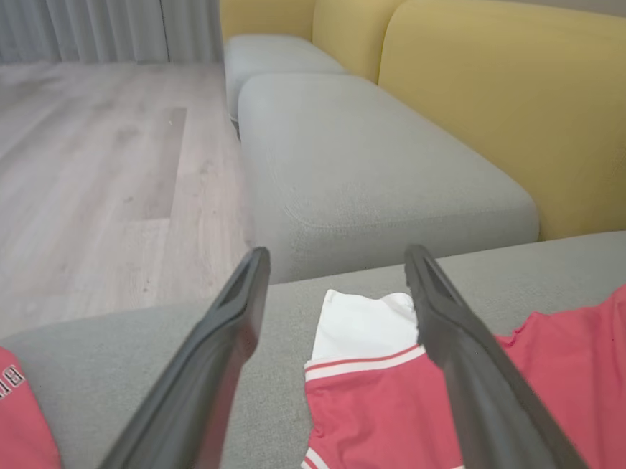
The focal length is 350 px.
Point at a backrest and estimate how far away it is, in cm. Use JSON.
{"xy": [591, 98], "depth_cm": 65.7}
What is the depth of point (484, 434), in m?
0.057
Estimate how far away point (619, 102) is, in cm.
61.5
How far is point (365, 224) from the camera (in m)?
0.620
